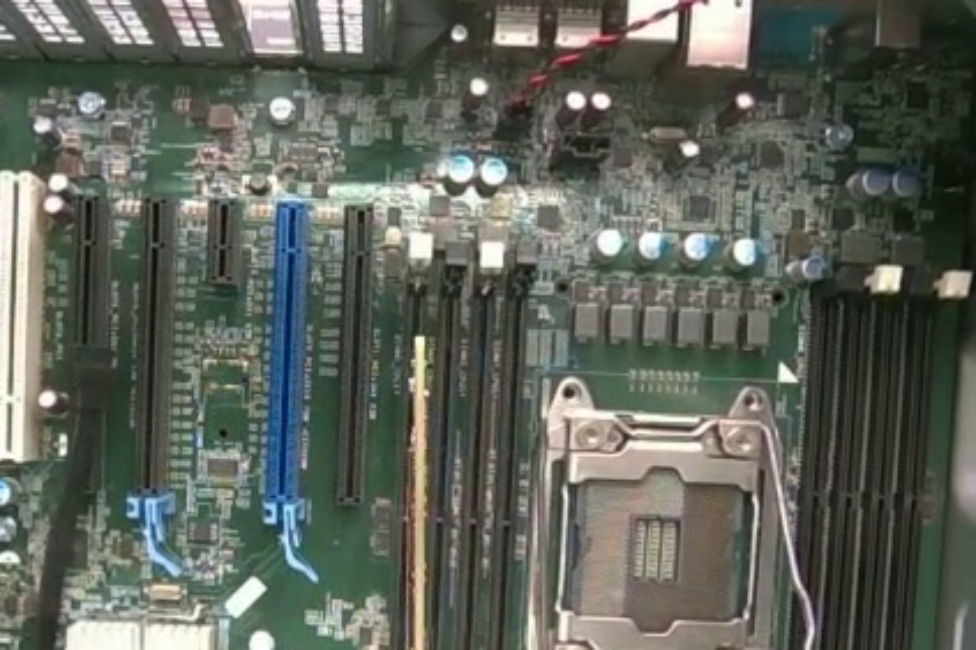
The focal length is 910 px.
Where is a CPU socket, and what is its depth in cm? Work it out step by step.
Pixel: (663, 542)
Opposite edges: (532, 541), (776, 551)
Size in the image = sqrt((776 - 532)^2 + (551 - 541)^2) = 244 px
Physical size: about 7.6 cm
Depth = focal length * physical size / size in the image = 910 * 7.6 / 244 = 28.3 cm
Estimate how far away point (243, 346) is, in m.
0.280
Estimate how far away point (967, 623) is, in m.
0.272
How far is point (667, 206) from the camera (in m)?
0.277
